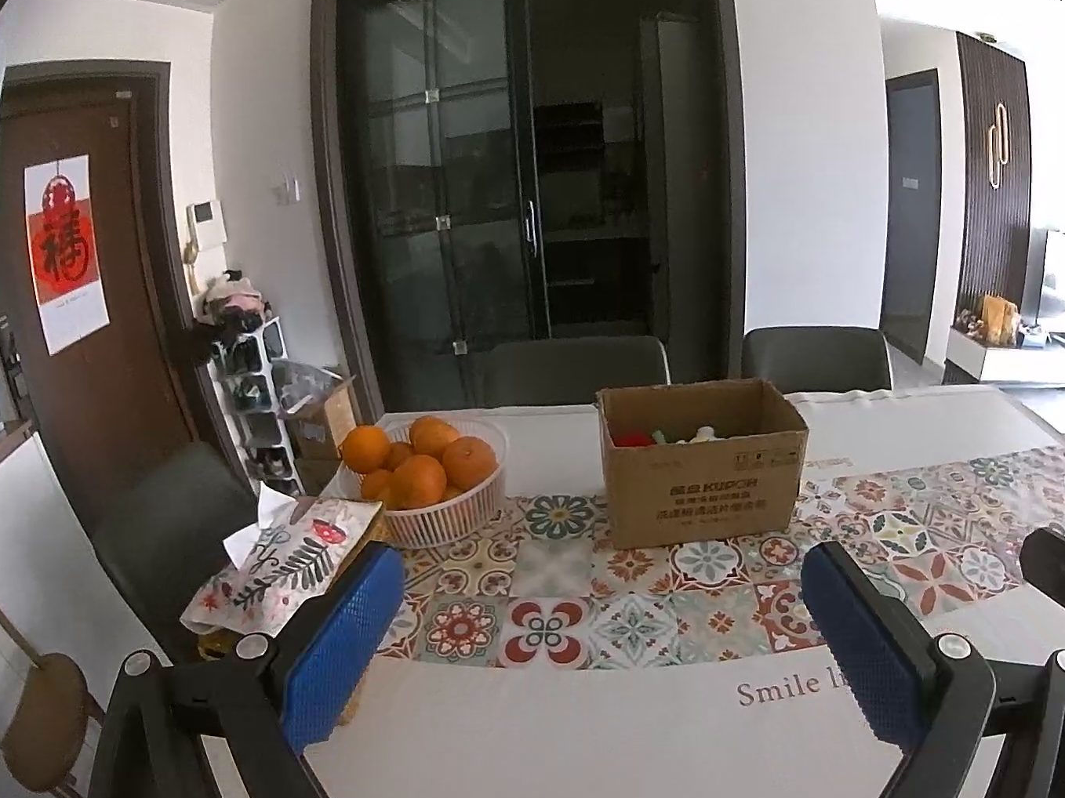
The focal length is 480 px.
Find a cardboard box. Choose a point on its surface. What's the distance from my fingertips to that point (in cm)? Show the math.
Where the fingertips would meet: pixel (601, 534), depth ≈ 13.1 cm
Cardboard box: pixel (736, 485), depth ≈ 54.5 cm
Ahead = object depth − fingertip depth = 54.5 − 13.1 = 41.4 cm
Right of the fingertips ≈ 15.7 cm
Down from the fingertips ≈ 5.6 cm
Straight-line distance = √(ahead² + right² + down²) = √(41.4² + 15.7² + 5.6²) = 44.6 cm
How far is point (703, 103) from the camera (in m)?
1.572
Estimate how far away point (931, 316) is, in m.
2.753
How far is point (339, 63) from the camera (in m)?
1.339
